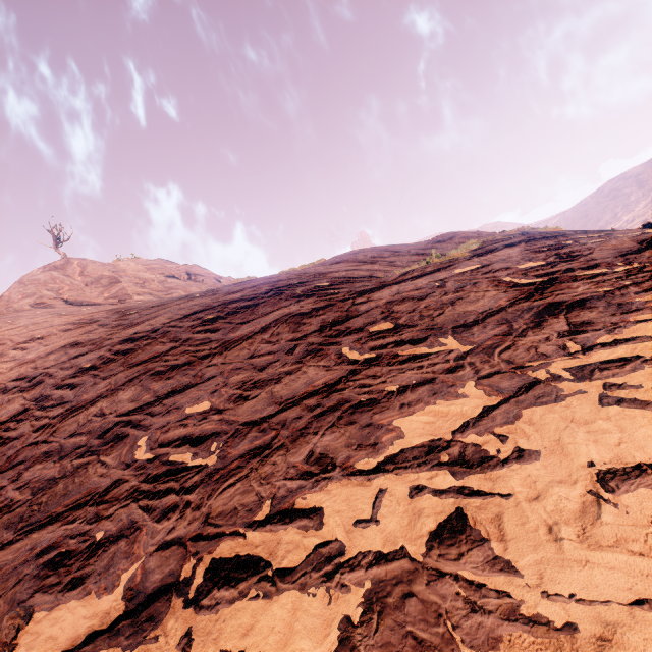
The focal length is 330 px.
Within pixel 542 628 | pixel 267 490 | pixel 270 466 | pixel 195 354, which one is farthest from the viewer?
pixel 195 354

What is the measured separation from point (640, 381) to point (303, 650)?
101 inches

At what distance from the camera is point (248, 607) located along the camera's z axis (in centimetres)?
170

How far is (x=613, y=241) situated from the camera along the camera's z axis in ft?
19.0

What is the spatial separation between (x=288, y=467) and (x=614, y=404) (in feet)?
7.85

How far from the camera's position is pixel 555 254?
600 cm

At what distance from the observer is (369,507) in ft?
6.82

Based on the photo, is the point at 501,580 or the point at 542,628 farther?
the point at 501,580

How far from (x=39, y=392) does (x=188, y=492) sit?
653cm

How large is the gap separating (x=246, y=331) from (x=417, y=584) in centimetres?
582

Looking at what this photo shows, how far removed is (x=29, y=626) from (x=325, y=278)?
8.34m

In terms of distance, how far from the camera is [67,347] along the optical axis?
9.30 m

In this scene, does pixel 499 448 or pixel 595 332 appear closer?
pixel 499 448

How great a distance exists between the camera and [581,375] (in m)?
2.52

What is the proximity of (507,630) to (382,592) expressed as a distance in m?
0.53

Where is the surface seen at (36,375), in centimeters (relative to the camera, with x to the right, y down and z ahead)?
(-718, 122, 808)

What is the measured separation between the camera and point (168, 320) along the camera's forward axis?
9.08 m

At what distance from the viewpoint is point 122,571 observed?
2.40 meters

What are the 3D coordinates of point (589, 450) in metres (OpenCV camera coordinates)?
(1.45, 0.69, 1.80)

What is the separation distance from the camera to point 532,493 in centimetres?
174

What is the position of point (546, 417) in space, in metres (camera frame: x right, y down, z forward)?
(1.50, 0.62, 2.22)

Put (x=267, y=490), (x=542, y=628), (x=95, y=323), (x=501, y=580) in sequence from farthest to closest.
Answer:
(x=95, y=323), (x=267, y=490), (x=501, y=580), (x=542, y=628)

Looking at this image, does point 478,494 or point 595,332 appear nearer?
point 478,494
